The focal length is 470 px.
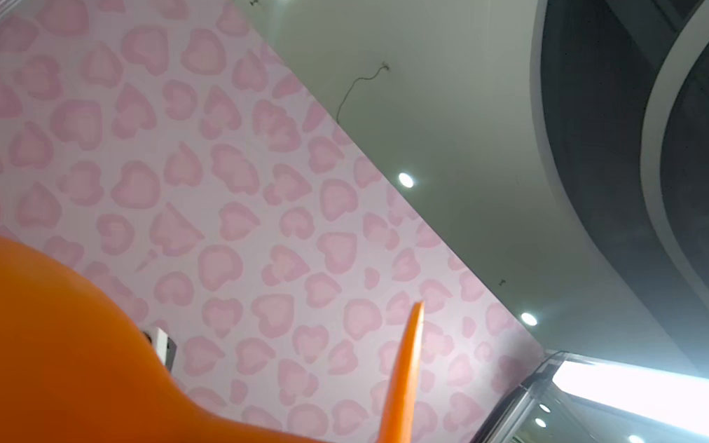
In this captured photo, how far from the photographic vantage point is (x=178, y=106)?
0.792 m

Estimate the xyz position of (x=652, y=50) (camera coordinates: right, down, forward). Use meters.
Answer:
(1.270, -0.665, 2.095)

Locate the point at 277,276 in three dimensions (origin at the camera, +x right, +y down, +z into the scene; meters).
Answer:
(-0.131, 0.092, 0.797)

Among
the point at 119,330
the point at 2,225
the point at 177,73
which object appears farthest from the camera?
the point at 177,73

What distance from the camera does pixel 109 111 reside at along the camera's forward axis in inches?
29.99

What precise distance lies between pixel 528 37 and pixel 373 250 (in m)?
1.463

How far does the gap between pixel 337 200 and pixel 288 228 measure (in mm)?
99

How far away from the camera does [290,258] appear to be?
0.807 meters

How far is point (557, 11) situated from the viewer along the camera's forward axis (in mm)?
1989

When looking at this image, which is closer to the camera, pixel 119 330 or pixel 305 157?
pixel 119 330

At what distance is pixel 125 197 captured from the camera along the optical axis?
2.464 feet

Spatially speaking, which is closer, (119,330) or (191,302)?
(119,330)

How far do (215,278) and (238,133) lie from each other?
0.229 meters

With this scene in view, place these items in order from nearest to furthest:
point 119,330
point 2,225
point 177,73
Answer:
1. point 119,330
2. point 2,225
3. point 177,73

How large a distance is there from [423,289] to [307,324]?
0.732ft

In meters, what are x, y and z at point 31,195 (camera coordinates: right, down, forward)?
(-0.478, -0.031, 0.716)

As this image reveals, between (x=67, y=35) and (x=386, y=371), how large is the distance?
2.322 feet

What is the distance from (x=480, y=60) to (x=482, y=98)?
19.6 cm

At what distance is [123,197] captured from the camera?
75.0 centimetres

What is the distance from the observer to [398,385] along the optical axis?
0.097 metres

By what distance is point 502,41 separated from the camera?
2.051 meters

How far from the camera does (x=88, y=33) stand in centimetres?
76.8
